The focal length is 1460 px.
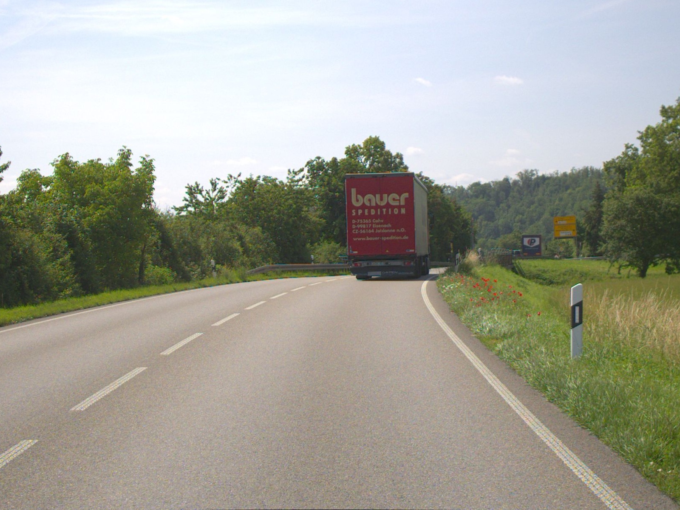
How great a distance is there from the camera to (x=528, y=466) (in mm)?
9665

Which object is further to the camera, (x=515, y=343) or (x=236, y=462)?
(x=515, y=343)

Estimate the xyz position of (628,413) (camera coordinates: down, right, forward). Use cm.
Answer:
(121, 221, 1117)

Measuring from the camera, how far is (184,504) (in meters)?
8.19

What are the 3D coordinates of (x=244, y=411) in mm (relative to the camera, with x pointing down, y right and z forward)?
(1331, -820, 12500)

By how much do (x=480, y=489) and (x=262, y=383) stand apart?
6.14 meters

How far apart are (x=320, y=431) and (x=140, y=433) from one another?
1370mm

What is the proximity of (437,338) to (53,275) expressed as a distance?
21845 millimetres

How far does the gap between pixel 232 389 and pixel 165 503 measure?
5.89 meters

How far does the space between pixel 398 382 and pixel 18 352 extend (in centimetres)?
656

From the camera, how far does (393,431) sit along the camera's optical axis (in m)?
11.2

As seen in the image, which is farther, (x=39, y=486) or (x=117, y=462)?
(x=117, y=462)

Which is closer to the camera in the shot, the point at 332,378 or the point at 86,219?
the point at 332,378

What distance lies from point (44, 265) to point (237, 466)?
32.2 m

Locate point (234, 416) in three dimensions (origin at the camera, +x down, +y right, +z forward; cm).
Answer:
(133, -88, 1213)

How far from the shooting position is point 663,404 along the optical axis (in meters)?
11.4

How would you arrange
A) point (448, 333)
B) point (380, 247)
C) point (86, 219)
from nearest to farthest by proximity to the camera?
point (448, 333) → point (86, 219) → point (380, 247)

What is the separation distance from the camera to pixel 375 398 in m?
13.4

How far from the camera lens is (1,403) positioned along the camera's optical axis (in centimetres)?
1303

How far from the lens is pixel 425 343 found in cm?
2014

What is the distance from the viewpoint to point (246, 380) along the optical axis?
591 inches

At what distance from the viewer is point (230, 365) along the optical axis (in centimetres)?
1684

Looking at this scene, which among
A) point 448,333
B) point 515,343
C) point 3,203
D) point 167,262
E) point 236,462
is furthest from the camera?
point 167,262
